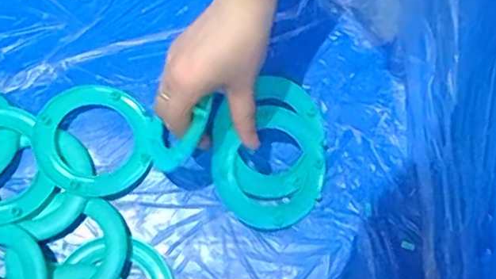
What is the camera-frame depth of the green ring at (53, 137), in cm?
53.1
